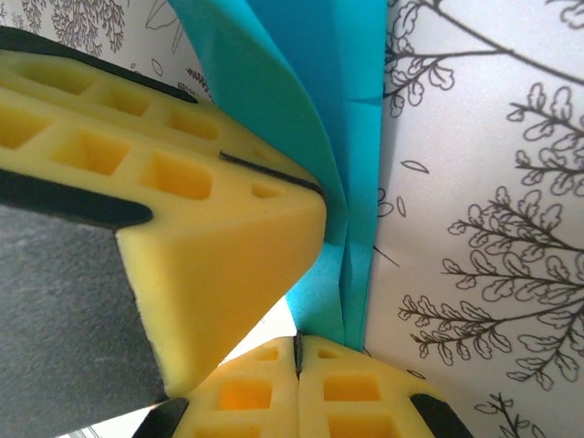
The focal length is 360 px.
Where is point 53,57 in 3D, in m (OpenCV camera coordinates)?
(-0.046, -0.031, 0.066)

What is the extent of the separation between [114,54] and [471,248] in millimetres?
113

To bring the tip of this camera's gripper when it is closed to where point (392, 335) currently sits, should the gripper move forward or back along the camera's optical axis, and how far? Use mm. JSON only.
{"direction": "back", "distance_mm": 17}

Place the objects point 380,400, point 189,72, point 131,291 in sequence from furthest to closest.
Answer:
point 189,72
point 380,400
point 131,291

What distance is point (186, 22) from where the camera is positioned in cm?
7.9

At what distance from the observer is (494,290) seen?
0.200 ft

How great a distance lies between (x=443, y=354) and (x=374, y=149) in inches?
1.68

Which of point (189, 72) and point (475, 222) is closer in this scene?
point (475, 222)

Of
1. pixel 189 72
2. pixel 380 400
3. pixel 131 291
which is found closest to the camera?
pixel 131 291

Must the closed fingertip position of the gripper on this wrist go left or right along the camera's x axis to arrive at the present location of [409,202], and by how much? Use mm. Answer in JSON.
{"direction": "right", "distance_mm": 20}

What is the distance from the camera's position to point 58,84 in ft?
0.215

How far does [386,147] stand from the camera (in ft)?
0.213

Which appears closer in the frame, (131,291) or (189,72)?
(131,291)

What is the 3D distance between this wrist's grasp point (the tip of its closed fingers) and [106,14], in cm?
11.3

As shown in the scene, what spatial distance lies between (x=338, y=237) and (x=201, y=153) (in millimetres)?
32

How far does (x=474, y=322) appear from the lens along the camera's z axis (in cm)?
6.5

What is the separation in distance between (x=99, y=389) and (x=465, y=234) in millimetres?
64

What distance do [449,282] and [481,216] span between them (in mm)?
14

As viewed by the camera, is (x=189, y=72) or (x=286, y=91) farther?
(x=189, y=72)

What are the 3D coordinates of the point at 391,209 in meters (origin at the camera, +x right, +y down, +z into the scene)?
(0.019, -0.002, 0.068)

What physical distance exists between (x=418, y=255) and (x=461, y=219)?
0.036ft

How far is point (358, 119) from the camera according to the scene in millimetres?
64

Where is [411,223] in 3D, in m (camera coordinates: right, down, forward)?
(0.022, 0.001, 0.066)

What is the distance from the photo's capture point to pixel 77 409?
0.055 meters

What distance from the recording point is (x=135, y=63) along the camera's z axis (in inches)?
4.06

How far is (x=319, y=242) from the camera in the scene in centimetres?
7.1

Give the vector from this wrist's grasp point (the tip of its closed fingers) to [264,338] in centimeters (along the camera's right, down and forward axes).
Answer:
(-1.0, -0.1, 1.1)
